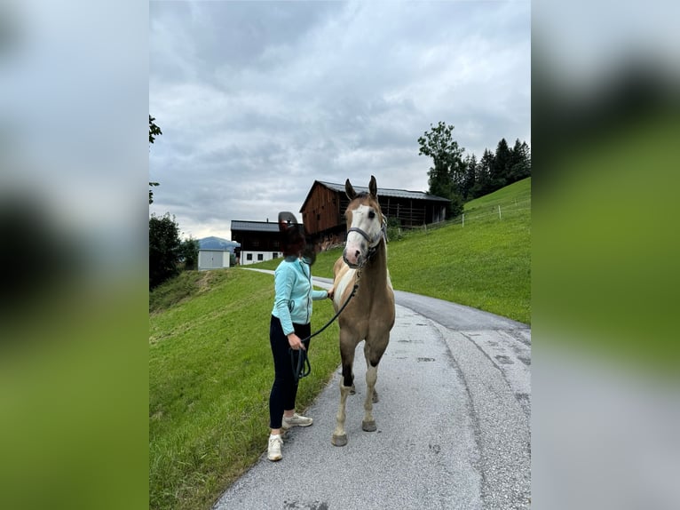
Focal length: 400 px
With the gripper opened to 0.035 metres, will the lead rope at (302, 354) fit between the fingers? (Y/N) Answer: Y
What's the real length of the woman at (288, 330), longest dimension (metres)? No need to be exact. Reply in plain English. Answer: Roughly 1.7 metres.
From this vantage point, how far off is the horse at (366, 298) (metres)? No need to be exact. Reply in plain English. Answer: Depth: 2.9 metres.
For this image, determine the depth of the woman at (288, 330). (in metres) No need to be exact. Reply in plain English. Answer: Looks like 2.7 metres.
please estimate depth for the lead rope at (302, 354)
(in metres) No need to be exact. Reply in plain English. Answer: About 2.8 metres from the camera.
